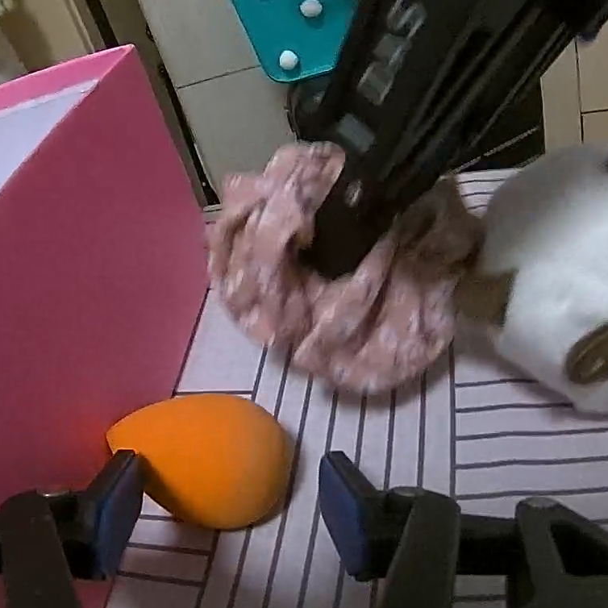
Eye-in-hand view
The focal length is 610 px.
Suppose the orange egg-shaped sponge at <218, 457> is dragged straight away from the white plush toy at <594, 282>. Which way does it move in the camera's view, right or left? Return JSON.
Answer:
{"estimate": "left"}
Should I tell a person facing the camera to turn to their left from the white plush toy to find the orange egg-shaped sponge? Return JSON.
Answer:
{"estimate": "no"}
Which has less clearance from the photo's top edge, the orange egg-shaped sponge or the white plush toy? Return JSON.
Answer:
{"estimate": "the white plush toy"}
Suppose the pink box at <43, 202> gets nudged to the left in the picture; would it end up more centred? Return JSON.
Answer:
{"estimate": "no"}
